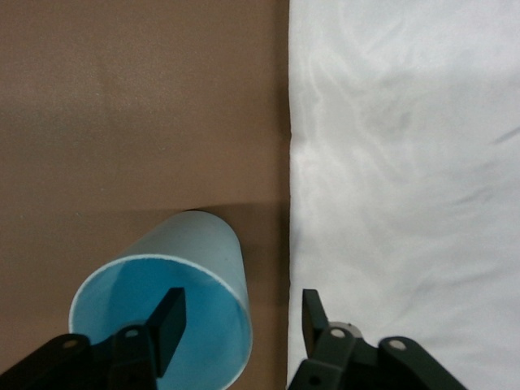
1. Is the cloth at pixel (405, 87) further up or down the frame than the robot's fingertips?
up
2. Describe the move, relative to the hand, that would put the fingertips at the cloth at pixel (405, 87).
0.089m right, then 0.123m up, then 0.020m forward
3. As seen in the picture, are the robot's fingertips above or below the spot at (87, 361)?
above
